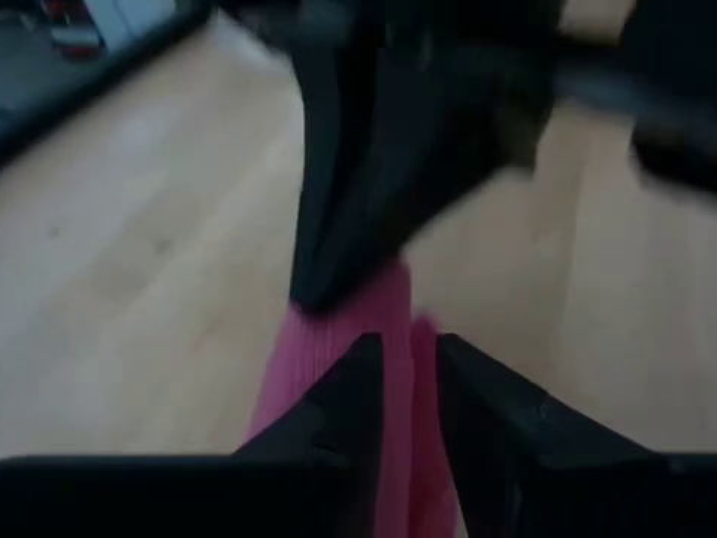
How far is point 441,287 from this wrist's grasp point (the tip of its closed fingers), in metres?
0.09

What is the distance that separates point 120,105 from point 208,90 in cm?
6.8

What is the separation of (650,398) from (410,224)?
10.1 centimetres

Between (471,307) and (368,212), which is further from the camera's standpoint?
(471,307)

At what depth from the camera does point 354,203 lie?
0.13 metres

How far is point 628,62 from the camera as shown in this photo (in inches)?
3.61

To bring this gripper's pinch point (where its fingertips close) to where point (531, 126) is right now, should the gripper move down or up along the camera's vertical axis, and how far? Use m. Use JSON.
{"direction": "up", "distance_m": 0.056}

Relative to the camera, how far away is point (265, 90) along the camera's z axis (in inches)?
13.75

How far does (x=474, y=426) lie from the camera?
0.08 metres

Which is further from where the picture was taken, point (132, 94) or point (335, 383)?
point (132, 94)

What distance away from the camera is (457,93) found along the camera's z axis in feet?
0.39

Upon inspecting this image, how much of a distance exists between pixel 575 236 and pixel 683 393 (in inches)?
3.08

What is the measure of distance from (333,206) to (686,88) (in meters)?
0.08

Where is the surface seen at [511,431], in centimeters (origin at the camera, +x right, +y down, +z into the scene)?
(2.1, 2.2, 6.4)

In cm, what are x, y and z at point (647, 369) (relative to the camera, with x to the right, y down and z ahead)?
(9.9, 3.5, 16.3)

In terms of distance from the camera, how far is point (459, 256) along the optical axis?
211 mm

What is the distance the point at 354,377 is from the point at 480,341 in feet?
0.36

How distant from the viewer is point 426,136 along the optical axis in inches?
4.93

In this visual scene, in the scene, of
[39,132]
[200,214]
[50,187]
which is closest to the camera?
[200,214]

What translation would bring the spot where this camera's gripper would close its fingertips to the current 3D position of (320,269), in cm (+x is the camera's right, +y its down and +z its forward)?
(-2.2, -2.0, 2.3)

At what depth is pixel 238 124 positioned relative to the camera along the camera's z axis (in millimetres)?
319

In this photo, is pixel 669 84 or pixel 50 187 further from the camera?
pixel 50 187

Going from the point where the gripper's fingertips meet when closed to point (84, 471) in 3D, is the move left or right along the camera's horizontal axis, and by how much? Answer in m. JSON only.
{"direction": "left", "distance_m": 0.031}

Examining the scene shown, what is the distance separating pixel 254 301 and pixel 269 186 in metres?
0.08

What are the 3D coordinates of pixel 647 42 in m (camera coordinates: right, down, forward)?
(0.054, -0.043, 0.090)

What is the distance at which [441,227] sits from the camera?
22.5cm

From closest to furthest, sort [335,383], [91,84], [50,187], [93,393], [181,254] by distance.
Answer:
[335,383], [93,393], [181,254], [50,187], [91,84]
